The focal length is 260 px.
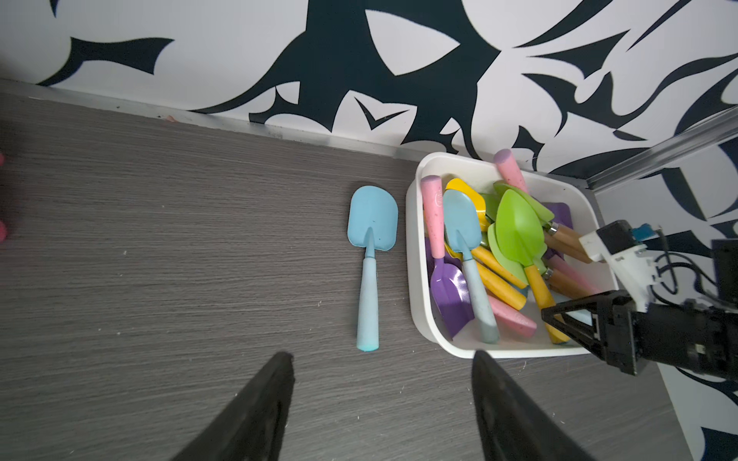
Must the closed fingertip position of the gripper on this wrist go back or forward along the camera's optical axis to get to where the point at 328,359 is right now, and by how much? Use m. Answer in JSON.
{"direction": "forward", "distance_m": 0.200}

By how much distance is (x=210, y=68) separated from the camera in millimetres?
306

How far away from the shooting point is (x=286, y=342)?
11.26 inches

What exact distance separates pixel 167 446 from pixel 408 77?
447mm

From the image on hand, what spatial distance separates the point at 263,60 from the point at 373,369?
36.9 cm

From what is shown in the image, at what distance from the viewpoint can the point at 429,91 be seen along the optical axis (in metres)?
0.369

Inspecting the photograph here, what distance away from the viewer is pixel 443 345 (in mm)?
274

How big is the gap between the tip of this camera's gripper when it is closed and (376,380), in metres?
0.246

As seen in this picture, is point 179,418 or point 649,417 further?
point 649,417

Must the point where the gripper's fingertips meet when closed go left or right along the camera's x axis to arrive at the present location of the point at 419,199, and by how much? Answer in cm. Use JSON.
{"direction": "right", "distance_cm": 5.5}

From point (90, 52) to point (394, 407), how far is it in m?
0.501

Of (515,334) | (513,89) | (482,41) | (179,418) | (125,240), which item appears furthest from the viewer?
(513,89)

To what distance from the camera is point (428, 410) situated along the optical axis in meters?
0.316

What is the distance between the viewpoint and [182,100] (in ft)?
1.120

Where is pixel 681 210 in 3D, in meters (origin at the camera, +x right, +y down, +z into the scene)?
(0.621, -0.021, 0.523)

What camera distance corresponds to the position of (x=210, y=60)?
0.980 feet

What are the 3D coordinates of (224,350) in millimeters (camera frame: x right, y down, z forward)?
(-156, 124, 264)

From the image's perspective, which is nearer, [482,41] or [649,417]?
[482,41]

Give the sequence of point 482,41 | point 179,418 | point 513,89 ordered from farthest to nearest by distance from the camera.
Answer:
1. point 513,89
2. point 482,41
3. point 179,418

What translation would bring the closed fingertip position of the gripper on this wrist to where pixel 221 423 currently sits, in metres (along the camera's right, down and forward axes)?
(-0.038, -0.004, -0.033)

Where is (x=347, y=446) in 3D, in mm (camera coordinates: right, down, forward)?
(-31, 225, 275)

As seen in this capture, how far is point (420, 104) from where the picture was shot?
390mm

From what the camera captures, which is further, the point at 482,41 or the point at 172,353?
the point at 482,41

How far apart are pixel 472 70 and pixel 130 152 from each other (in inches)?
16.91

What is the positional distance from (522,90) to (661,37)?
0.529 feet

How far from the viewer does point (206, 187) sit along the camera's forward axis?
310 millimetres

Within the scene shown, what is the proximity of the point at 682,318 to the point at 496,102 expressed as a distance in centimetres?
32.2
